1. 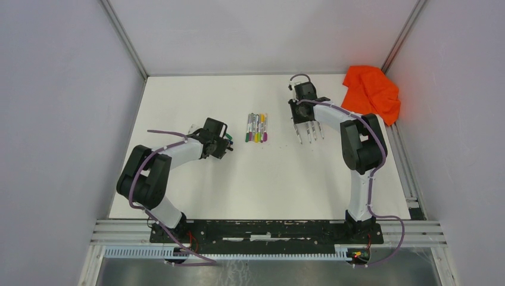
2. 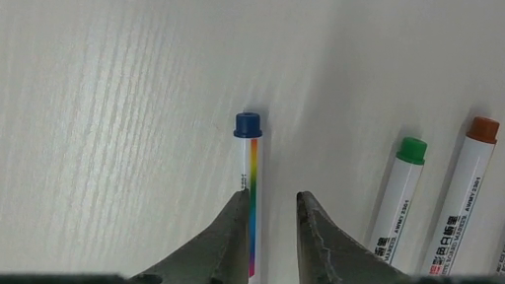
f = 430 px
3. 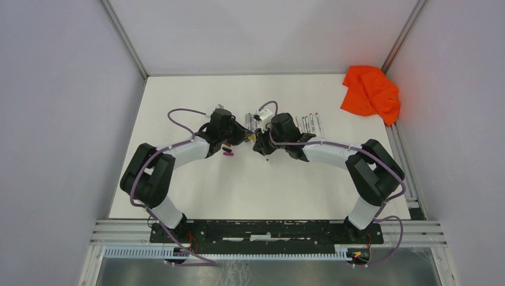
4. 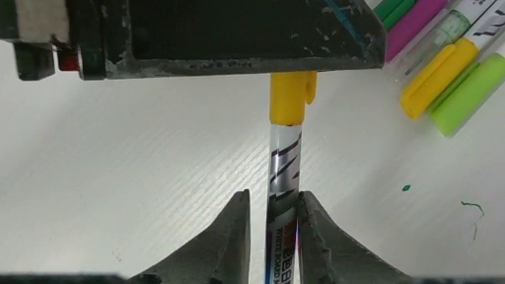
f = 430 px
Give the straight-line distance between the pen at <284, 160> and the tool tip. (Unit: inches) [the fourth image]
0.9 inches.

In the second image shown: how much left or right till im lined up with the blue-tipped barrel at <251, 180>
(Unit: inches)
My estimate is 0.3 inches to the left.

